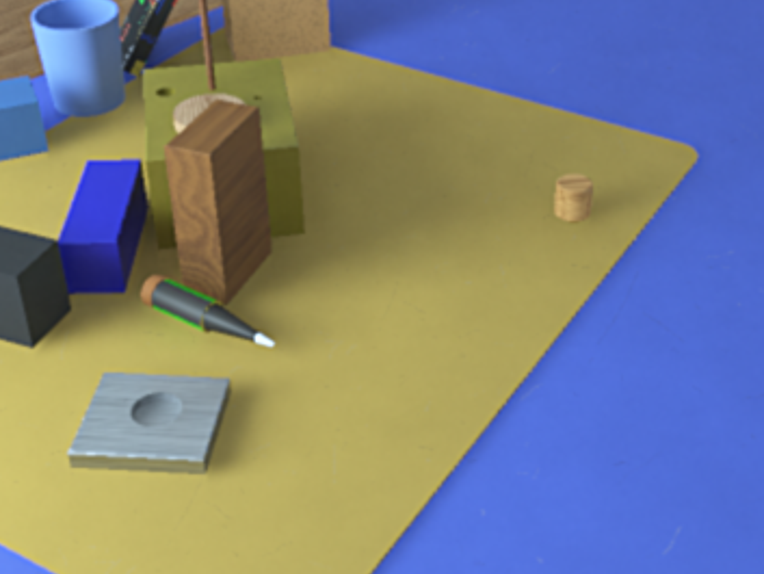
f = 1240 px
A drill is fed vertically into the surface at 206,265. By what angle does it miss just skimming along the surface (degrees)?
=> roughly 0 deg
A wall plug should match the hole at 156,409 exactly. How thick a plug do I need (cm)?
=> roughly 2.5 cm
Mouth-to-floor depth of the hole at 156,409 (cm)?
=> roughly 0.5 cm
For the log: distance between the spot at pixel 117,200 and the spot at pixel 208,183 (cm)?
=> roughly 9.5 cm
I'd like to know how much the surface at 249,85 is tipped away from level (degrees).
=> roughly 1 deg
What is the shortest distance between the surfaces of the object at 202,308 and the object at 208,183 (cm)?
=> roughly 0.5 cm
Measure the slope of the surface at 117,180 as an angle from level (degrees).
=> roughly 0 deg
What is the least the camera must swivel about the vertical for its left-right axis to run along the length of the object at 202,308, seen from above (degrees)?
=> roughly 35 deg
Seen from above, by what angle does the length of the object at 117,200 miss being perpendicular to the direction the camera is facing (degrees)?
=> roughly 90 deg
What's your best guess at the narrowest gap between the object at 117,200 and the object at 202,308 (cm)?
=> roughly 1.9 cm
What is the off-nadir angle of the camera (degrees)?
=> roughly 53 deg
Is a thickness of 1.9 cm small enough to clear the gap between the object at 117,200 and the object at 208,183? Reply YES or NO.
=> YES
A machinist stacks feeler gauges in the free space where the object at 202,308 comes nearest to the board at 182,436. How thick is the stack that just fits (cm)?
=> roughly 3.2 cm
